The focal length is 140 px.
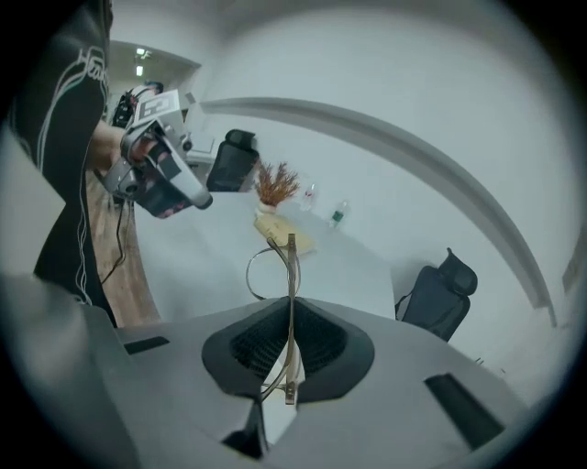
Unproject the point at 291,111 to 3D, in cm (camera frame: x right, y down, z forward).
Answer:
(-1.7, -102.4, 96.2)

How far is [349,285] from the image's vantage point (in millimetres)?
480

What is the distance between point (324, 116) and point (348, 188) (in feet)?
1.902

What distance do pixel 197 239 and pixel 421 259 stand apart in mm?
1211

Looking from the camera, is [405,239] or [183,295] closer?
[183,295]

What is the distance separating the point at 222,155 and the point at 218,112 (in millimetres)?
909

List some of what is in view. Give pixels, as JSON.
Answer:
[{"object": "thin wire-framed glasses", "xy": [292, 275]}]

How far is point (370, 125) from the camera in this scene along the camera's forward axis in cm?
68.9

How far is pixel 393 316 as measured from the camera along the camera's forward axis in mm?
409

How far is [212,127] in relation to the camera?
1549 millimetres

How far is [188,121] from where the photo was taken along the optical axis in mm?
1931

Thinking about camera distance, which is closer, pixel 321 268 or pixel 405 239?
pixel 321 268

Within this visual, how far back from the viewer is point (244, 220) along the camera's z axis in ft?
1.864

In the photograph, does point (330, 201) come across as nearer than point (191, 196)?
No

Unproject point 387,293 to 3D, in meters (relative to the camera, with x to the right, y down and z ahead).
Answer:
(0.426, 0.281, 0.526)

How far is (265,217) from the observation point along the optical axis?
567 millimetres

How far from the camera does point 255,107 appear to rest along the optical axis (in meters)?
1.128

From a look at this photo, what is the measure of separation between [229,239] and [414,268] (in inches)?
43.82
